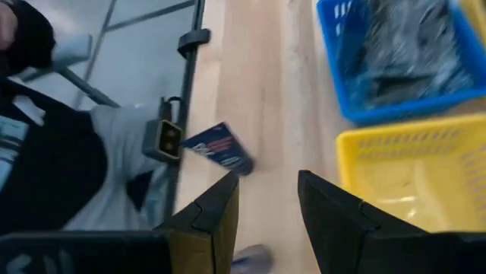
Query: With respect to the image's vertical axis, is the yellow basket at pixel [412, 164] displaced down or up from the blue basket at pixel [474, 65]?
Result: Down
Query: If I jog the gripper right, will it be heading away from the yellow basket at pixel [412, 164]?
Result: No
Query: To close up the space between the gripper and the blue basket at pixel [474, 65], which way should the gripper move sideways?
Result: Right
